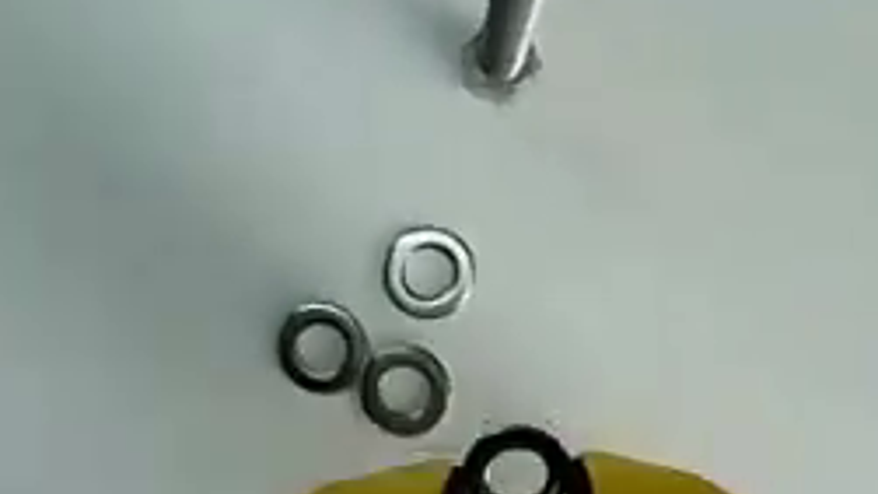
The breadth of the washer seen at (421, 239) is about 0.019 m.
